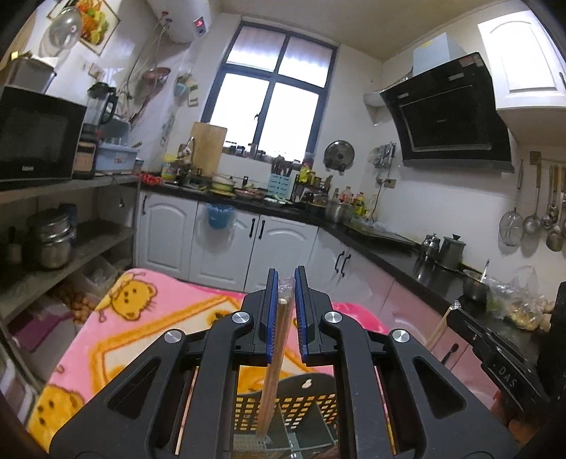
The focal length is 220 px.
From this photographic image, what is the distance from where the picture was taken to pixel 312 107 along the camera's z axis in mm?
1948

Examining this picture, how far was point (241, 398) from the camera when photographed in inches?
7.29

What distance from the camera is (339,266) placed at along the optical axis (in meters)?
1.122

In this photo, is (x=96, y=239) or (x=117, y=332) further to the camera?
(x=96, y=239)

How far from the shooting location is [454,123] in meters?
0.813

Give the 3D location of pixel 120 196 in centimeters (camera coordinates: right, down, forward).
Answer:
(-109.0, -19.5, 116.3)

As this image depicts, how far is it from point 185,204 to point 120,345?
1.121m

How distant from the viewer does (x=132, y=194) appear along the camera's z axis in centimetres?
117.9

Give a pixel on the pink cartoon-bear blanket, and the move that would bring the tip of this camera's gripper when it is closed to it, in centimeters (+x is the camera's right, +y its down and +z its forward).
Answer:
(142, 318), offset (-31.6, 17.5, 25.2)

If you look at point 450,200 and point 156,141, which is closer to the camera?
point 450,200

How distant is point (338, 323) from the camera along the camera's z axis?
0.074 meters

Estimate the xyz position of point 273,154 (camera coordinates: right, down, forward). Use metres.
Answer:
(-0.082, -0.653, 1.954)

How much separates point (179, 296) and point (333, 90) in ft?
7.221

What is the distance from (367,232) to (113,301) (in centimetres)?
109.3

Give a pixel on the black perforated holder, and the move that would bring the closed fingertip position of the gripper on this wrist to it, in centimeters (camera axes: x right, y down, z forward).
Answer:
(311, 403), offset (3.7, 19.3, 7.7)

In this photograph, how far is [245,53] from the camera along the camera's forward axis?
5.663 feet

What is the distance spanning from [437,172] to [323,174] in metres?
1.055

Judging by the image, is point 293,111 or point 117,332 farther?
point 293,111

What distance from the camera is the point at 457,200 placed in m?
0.954
